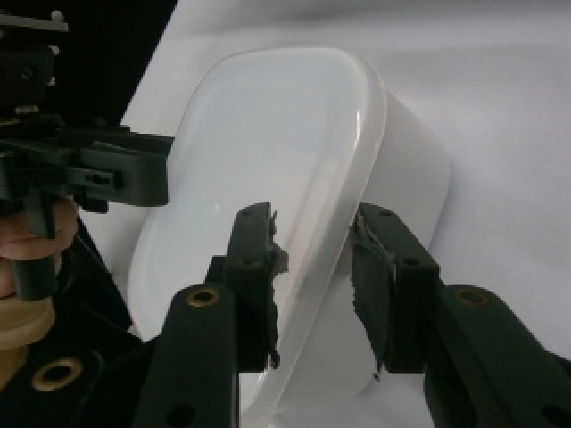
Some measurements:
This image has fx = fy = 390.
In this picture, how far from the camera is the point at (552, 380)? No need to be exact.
2 in
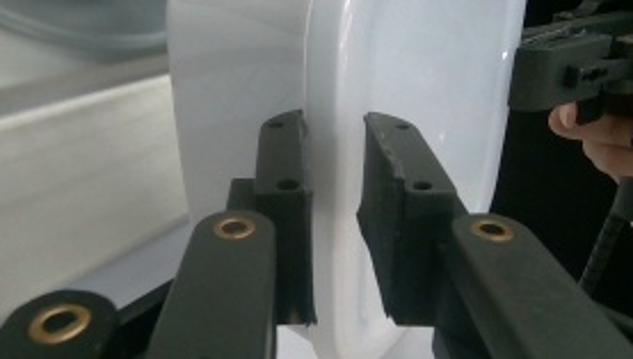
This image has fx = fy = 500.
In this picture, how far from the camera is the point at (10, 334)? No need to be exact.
2 in
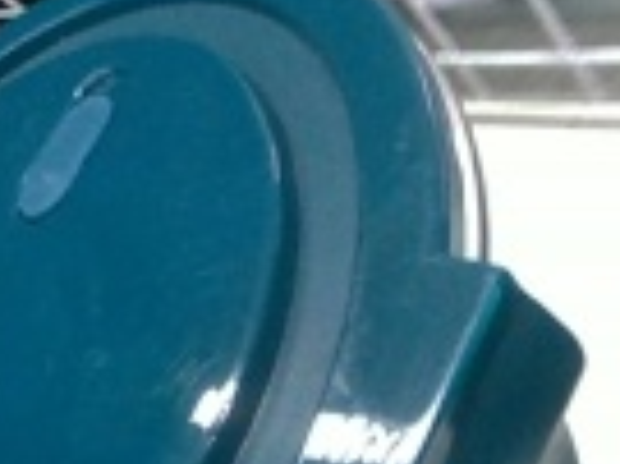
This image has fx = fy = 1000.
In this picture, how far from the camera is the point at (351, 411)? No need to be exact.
4 in
